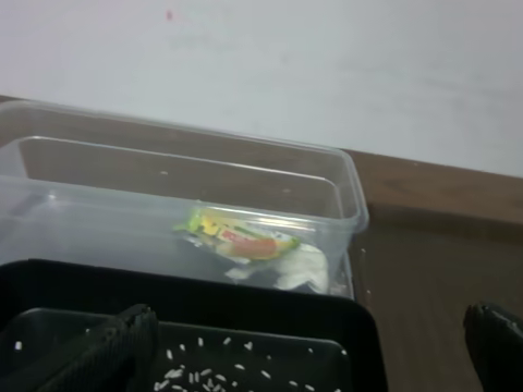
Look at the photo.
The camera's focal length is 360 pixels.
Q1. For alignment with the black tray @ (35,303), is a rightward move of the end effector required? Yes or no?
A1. No

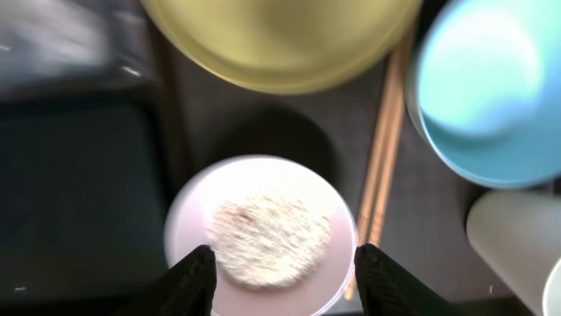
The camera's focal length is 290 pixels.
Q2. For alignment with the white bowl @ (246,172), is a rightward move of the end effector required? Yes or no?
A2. No

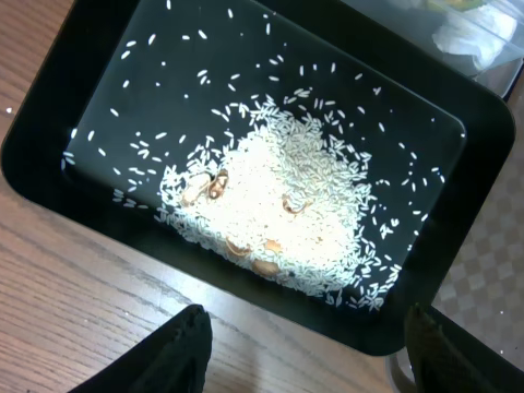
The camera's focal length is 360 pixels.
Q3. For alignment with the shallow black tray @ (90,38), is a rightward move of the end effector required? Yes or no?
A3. No

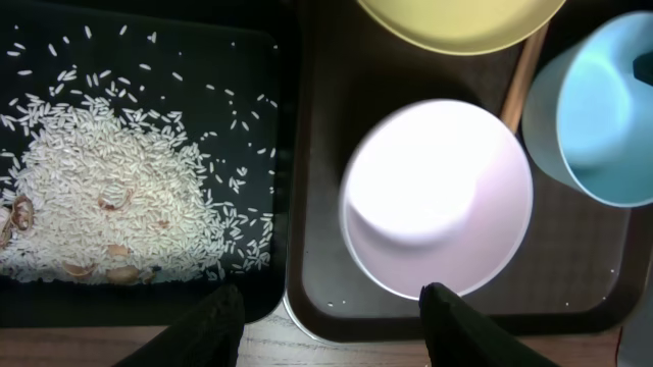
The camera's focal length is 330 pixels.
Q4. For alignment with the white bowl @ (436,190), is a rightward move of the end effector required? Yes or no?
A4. Yes

